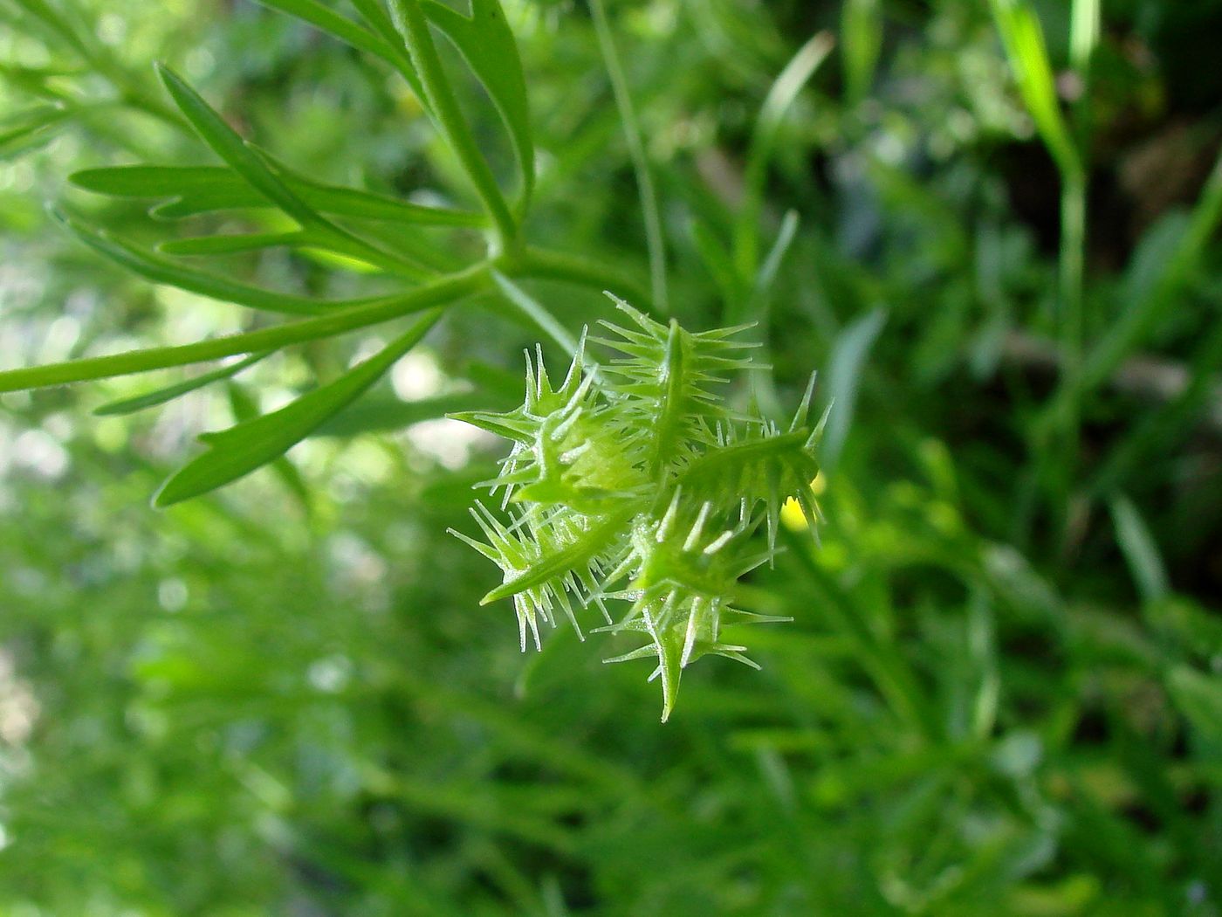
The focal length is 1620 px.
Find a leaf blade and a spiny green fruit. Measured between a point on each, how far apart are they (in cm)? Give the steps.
Leaf blade: at (283, 425), depth ~ 7.0 cm
Spiny green fruit: at (641, 494), depth ~ 5.6 cm
Gap across the image ~ 1.5 cm
Depth gap = 7.0 - 5.6 = 1.4 cm
Total distance = sqrt(gap across the image**2 + depth gap**2) = sqrt(1.5**2 + 1.4**2) = 2.1 cm
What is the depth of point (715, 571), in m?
0.056
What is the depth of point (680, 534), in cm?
5.6
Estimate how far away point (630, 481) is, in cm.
5.6
